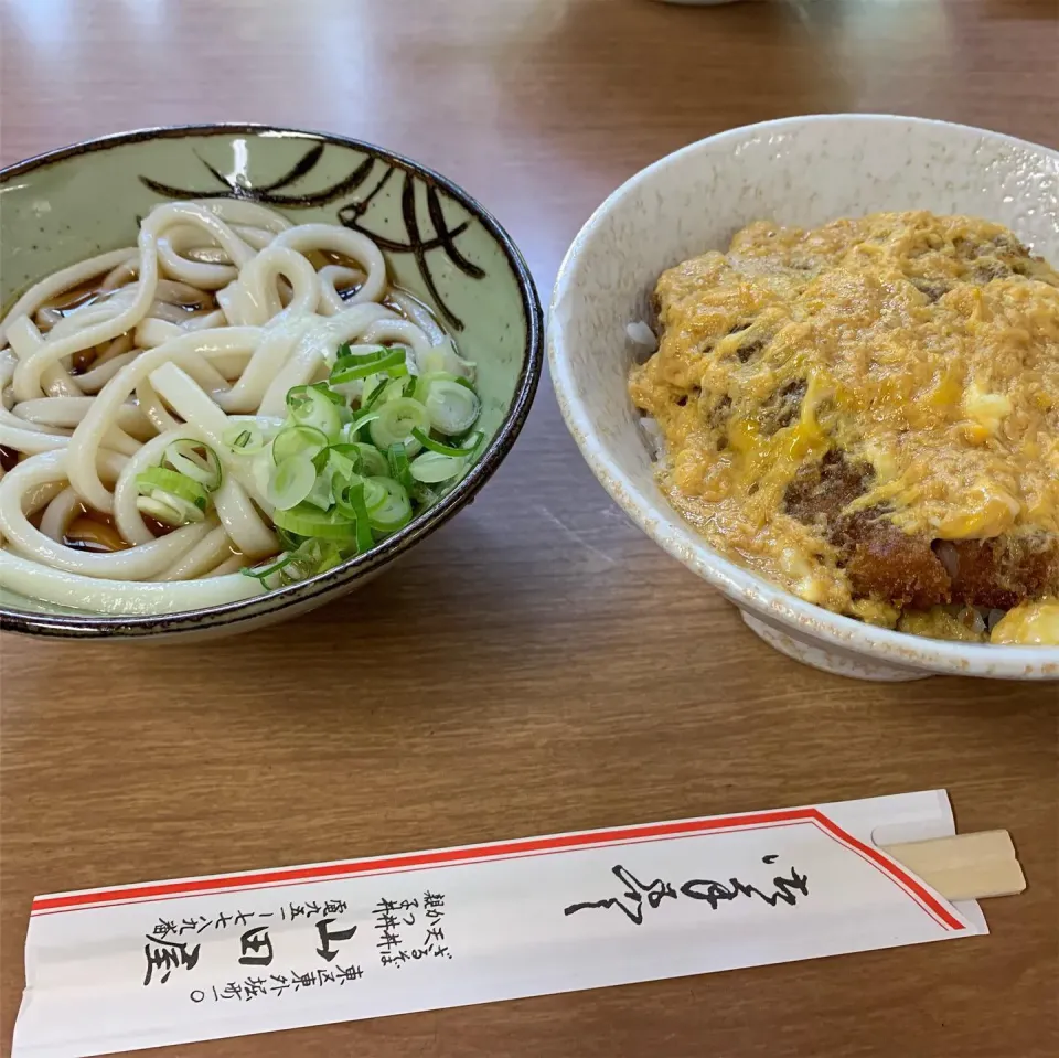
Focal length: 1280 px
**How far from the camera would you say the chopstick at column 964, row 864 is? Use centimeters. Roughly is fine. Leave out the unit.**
26

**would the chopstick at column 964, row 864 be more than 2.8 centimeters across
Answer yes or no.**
no

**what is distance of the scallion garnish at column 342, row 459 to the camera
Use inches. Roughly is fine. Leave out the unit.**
11

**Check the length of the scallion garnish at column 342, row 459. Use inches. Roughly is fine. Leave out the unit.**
3

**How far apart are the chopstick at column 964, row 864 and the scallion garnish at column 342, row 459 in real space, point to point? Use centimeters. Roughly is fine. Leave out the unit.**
15

